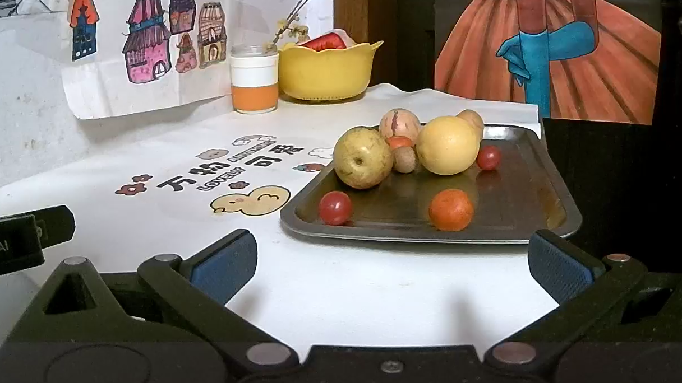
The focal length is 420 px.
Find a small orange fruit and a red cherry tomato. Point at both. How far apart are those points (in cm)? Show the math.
Small orange fruit: pixel (451, 210), depth: about 26.8 cm
Red cherry tomato: pixel (336, 207), depth: about 28.8 cm
Difference across the image: about 7.7 cm
Depth difference = 28.8 - 26.8 = 2.0 cm
Straight-line distance = sqrt(difference across the image^2 + depth difference^2) = sqrt(7.7^2 + 2.0^2) = 8.0 cm
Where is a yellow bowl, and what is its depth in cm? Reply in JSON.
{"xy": [308, 73], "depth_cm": 69.8}
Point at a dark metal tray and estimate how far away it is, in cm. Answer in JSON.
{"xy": [522, 197], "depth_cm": 33.3}
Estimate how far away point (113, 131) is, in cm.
44.5
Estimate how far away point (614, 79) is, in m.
0.962
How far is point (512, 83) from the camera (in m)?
1.034
